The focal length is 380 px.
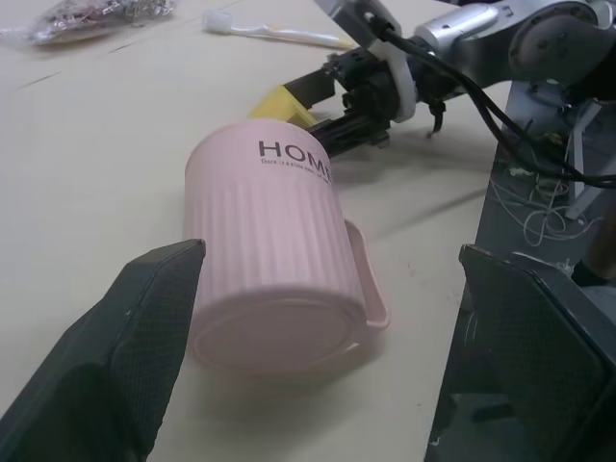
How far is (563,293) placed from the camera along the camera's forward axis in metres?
0.07

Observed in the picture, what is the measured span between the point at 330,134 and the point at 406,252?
94mm

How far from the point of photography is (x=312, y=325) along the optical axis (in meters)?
0.15

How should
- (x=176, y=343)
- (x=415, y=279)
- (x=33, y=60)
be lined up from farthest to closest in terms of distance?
(x=33, y=60)
(x=415, y=279)
(x=176, y=343)

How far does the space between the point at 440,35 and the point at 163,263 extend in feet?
0.83

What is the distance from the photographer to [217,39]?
43.6cm

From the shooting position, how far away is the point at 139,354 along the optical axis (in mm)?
64

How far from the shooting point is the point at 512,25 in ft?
0.82

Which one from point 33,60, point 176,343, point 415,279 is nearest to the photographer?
point 176,343

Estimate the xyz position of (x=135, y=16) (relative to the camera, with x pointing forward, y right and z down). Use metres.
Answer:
(0.409, -0.189, -0.236)

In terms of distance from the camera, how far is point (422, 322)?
0.21m

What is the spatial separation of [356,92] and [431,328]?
0.527 feet

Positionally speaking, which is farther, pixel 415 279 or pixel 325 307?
pixel 415 279

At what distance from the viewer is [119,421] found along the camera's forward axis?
0.06 m

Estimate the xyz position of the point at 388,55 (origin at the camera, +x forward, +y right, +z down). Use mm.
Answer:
(247, 53, -116)

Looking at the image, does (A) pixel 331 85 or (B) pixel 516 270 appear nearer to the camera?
(B) pixel 516 270

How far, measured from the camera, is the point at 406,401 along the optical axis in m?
0.18

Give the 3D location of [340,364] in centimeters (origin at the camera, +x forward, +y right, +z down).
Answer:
(19.2, 1.6, 6.7)

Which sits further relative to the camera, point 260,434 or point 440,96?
point 440,96

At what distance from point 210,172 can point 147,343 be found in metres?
0.12

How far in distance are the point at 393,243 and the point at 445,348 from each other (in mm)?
75

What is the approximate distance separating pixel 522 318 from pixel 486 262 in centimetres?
1.8

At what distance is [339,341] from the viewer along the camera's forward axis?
16.0 cm
